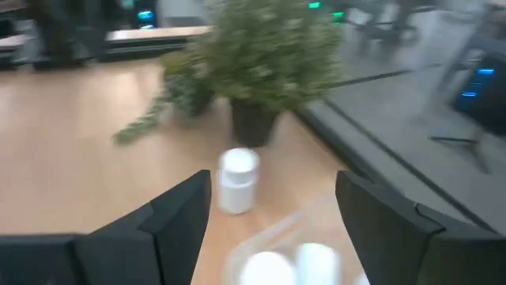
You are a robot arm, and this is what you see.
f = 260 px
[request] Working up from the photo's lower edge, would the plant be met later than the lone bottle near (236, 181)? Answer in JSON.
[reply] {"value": "yes"}
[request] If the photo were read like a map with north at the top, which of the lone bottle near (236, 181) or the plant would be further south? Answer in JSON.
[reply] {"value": "the lone bottle"}
